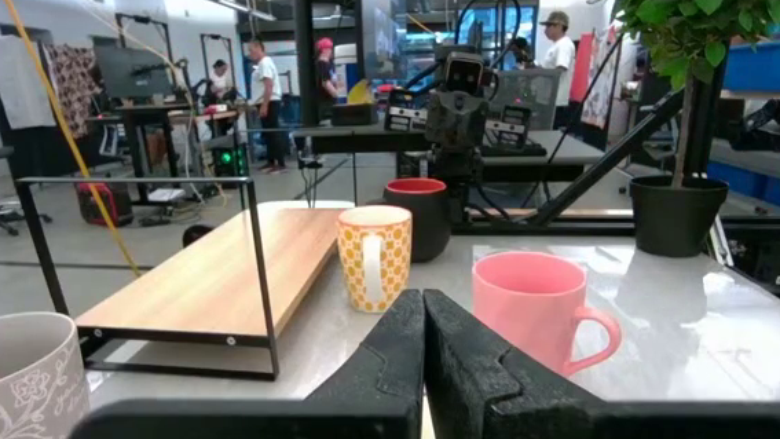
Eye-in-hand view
**Question:** Should you shift left or right to be lined up with the grey ceramic mug at pixel (11, 380)? Tell me briefly.
**Answer:** I'm going with left.

**Question:** How far are the fingers' ends from the red mug at pixel (534, 315)? Roughly is fine. Tell me briefly.
**Answer:** Approximately 25cm.

**Question:** remaining end effector advance to the grey ceramic mug at pixel (11, 380)? Roughly is fine. Tell me briefly.
**Answer:** Estimated 12cm.

**Question:** The grey ceramic mug at pixel (11, 380) relative to the end effector axis, up/down, as seen from the wrist camera? Roughly is fine. Tell me briefly.
**Answer:** Just 11cm down.

